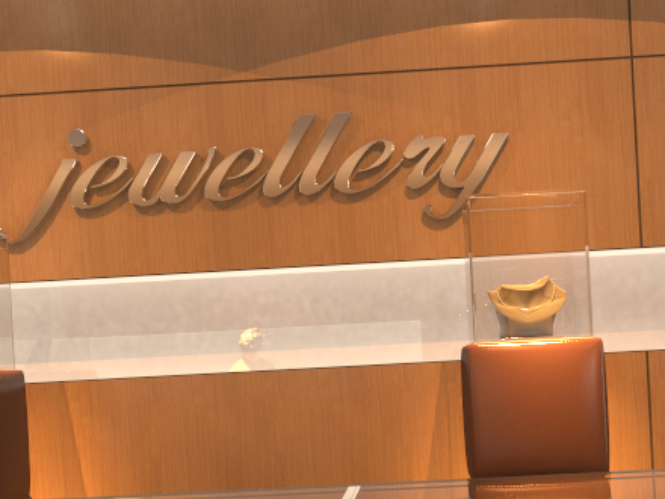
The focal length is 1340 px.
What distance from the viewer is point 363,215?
5.33 meters

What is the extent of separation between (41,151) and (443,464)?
2027 mm

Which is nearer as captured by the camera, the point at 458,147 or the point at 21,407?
the point at 21,407

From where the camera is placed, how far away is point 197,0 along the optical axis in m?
5.45

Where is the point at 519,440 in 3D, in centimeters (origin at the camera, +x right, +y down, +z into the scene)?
(62, 63, 441)

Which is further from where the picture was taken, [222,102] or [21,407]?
[222,102]

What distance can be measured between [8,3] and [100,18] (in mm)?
376

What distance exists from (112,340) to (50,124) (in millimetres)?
896

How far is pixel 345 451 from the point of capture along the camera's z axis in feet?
17.2

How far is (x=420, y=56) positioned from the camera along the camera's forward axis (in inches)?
211

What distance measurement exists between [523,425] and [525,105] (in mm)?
1477

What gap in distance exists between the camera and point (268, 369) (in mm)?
5304

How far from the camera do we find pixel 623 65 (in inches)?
209

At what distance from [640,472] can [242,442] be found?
3133 millimetres

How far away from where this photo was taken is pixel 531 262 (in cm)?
450

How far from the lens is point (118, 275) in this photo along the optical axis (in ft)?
17.6

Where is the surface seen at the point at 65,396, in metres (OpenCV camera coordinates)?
(-1.06, 0.59, 5.34)

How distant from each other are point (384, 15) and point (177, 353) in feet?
5.13

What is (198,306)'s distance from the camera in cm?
534

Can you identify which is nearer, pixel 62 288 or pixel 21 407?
pixel 21 407

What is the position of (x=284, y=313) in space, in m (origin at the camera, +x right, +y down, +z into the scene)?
(-0.19, 0.26, 5.32)
